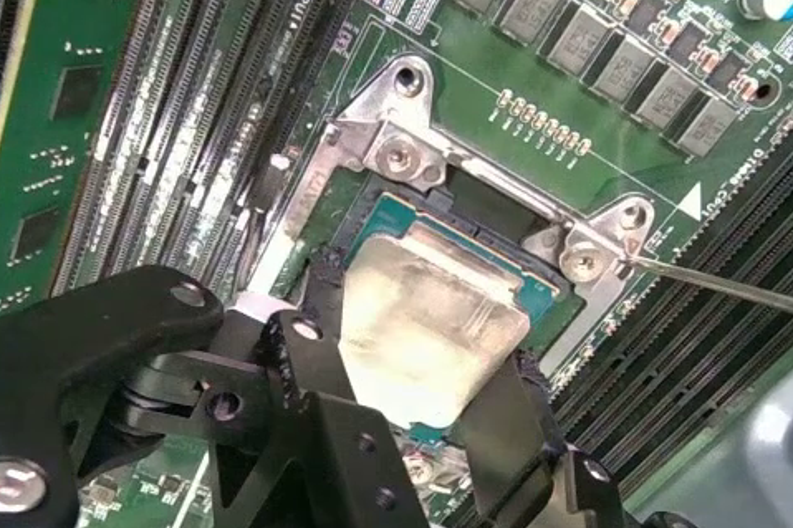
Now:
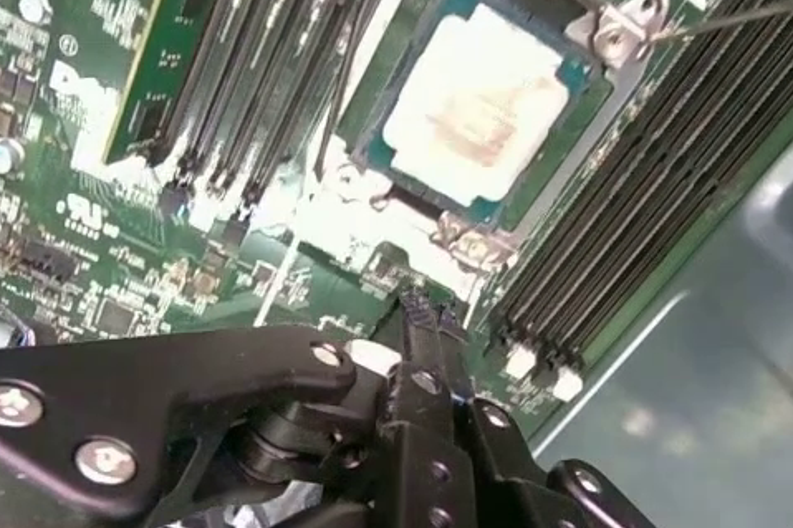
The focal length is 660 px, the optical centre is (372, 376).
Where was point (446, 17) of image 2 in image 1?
[373, 235]
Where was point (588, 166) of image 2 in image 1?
[556, 381]
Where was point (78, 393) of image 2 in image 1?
on the gripper
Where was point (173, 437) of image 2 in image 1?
on the gripper
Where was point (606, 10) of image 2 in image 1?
[574, 226]
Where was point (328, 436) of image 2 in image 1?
moved
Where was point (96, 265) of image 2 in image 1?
out of view
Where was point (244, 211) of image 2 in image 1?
hidden
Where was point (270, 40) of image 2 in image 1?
[153, 249]
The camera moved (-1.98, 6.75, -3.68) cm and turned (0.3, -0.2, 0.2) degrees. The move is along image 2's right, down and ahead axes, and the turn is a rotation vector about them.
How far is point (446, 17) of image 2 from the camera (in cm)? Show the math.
Match in image 1: (373, 235)
Lens distortion: small
With the camera's turn undone = (373, 235) rotated by (-0.3, 0.2, -0.2) degrees = (375, 239)
Disparity in y = 239 - 17 = 222 px
Pixels from centre = 239 - 376 = -137 px
Depth = (focal length * move down - pixels from centre * move ahead) / disparity = (660 * 6.75 - (-137) * (-3.68)) / 222 = (4455 - 504.16) / 222 = 3950.84 / 222 = 17.8 cm
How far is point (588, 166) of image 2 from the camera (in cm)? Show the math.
Match in image 1: (556, 381)
Lens distortion: small
With the camera's turn undone = (556, 381) rotated by (-0.3, 0.2, -0.2) degrees = (559, 384)
Disparity in y = 384 - 166 = 218 px
Pixels from centre = 384 - 376 = 8 px
Depth = (focal length * move down - pixels from centre * move ahead) / disparity = (660 * 6.75 - 8 * (-3.68)) / 218 = (4455 - (-29.44)) / 218 = 4484.44 / 218 = 20.6 cm
